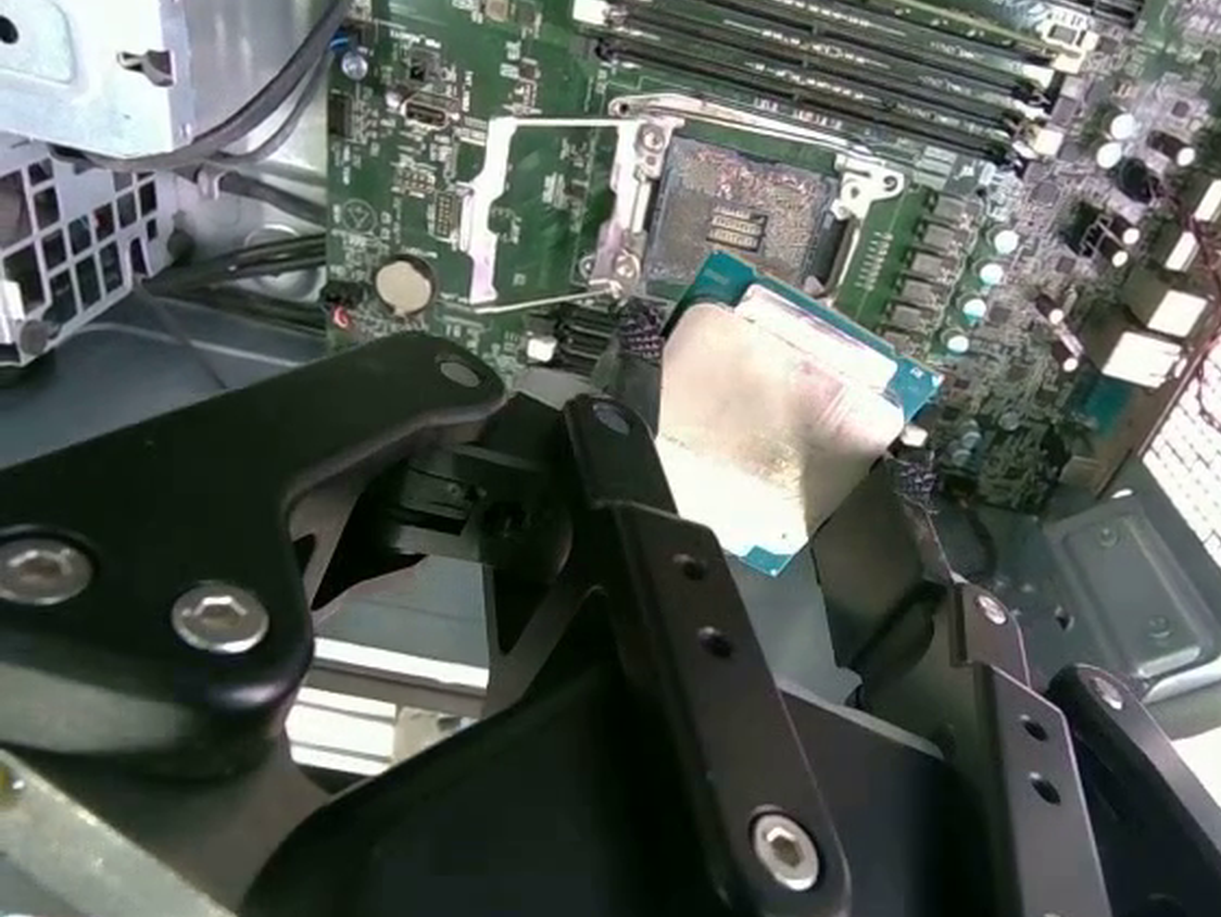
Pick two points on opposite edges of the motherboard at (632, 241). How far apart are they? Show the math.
Physical span ≈ 29.8 cm
Opposite edges: (331, 241), (1169, 241)
Apparent span = 1169 − 331 = 838 px
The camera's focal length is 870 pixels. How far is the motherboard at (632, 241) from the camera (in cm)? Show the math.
Depth = focal length × physical span / apparent span = 870 × 29.8 / 838 = 30.9 cm
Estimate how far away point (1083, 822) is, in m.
0.08
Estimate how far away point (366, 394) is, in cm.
9.3
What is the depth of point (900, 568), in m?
0.13
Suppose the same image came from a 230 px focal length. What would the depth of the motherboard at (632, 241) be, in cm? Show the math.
Depth = focal length × physical span / apparent span = 230 × 29.8 / 838 = 8.2 cm
